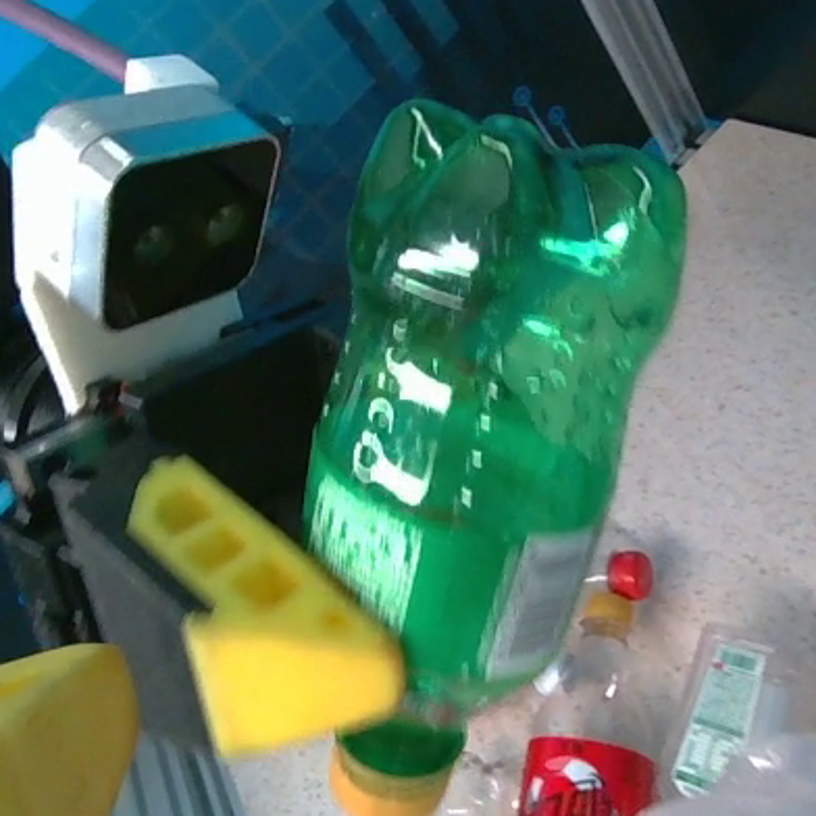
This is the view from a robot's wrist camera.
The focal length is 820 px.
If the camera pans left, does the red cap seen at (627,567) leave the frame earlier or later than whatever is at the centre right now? earlier
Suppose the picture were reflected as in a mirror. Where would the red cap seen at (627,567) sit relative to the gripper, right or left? left
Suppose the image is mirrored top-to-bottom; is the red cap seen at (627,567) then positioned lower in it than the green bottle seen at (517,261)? no
